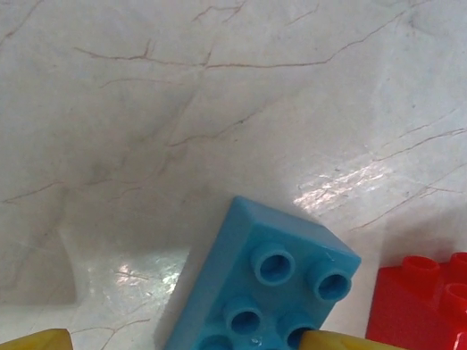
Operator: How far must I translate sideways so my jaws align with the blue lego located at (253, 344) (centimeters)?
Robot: Looks like 1.8 centimeters right.
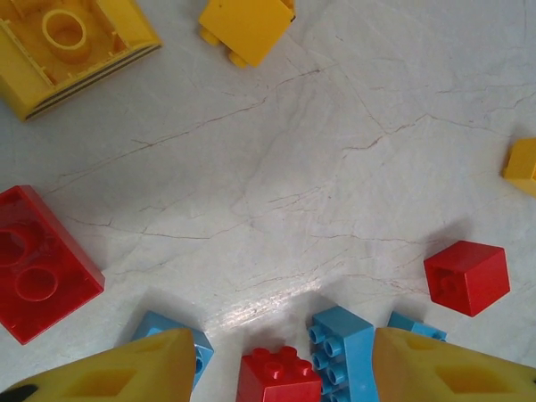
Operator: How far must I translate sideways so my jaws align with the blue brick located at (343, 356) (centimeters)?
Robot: Looks like 3.2 centimeters right.
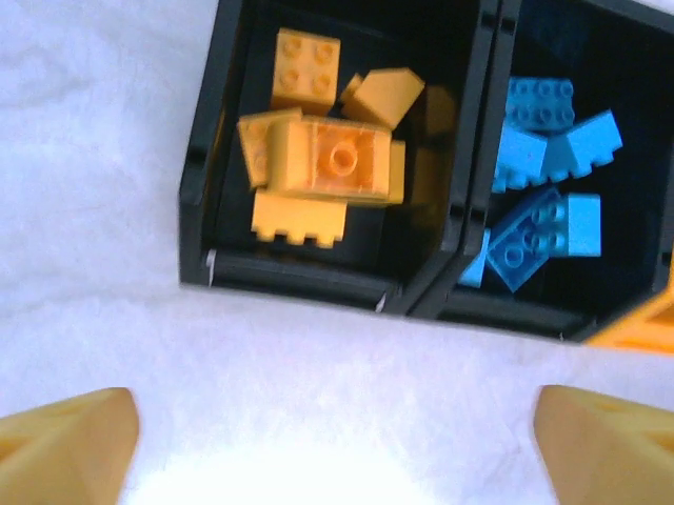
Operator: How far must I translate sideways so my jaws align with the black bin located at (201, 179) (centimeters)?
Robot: Looks like 5.1 centimeters left.
